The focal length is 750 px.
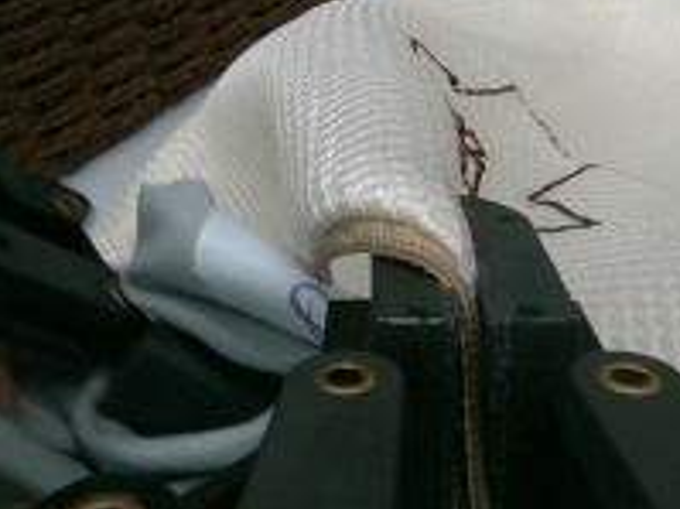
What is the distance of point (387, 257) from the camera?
0.315 ft

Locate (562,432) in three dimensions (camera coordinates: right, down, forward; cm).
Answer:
(2.2, 1.8, 7.3)

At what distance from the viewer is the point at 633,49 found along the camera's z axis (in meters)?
0.299

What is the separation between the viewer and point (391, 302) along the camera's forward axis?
85 mm

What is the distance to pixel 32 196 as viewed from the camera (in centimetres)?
13.6

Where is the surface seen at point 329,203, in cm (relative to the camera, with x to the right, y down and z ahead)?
(-0.1, -0.7, 10.4)

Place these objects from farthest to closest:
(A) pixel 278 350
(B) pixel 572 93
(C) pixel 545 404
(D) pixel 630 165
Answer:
(B) pixel 572 93 > (D) pixel 630 165 > (A) pixel 278 350 > (C) pixel 545 404

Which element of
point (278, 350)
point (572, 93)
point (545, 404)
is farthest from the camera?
point (572, 93)

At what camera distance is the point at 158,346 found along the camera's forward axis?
12.1 centimetres

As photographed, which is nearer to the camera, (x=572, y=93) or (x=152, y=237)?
(x=152, y=237)

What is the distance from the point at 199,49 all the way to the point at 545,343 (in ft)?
0.871

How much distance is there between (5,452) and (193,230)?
1.79 inches

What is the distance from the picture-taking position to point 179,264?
121 millimetres

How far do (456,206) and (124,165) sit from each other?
21.5 centimetres

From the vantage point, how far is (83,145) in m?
0.294

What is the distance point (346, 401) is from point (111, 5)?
24.6 cm

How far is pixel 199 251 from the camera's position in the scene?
118 millimetres

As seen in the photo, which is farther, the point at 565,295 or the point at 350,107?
the point at 350,107

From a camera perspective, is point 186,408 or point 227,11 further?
point 227,11

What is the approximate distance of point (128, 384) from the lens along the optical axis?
121 mm

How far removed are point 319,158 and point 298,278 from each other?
19mm

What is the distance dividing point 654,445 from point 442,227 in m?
0.042

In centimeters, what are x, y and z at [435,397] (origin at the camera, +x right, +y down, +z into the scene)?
(1.1, 1.6, 8.2)
